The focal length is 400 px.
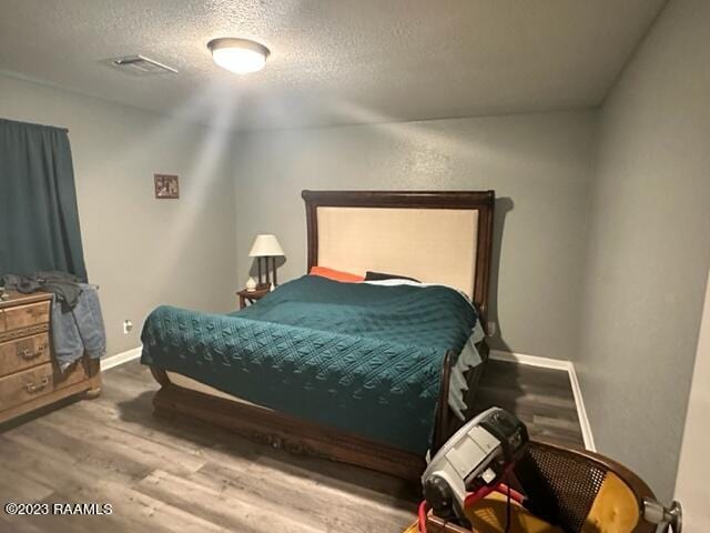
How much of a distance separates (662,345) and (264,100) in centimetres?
299

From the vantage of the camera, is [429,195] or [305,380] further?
[429,195]

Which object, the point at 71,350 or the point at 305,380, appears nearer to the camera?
the point at 305,380

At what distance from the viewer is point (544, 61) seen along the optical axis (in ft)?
7.45

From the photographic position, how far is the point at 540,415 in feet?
9.23

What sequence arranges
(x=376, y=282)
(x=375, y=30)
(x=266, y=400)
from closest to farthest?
(x=375, y=30) < (x=266, y=400) < (x=376, y=282)

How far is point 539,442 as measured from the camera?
1151 millimetres

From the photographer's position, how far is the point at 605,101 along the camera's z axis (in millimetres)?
2980

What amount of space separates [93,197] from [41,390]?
5.01ft

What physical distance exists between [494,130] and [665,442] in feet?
9.71

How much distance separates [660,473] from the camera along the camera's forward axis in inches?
49.9

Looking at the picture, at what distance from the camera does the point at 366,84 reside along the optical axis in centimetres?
274

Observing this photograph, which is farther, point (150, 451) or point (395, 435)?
point (150, 451)

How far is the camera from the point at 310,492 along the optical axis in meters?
2.05

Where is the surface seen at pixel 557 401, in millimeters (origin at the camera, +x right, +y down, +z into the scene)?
(1517, 1010, 3025)

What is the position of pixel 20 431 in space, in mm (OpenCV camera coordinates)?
(-2103, 1036, 2539)

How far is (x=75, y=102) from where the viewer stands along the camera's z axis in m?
3.12

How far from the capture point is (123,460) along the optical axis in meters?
2.28

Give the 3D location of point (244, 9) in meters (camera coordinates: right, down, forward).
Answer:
(-0.46, -1.08, 1.69)

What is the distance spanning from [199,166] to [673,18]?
4.02 m

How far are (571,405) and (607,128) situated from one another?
198 centimetres

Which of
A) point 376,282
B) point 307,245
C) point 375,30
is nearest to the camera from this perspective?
point 375,30

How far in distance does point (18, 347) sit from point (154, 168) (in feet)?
6.30
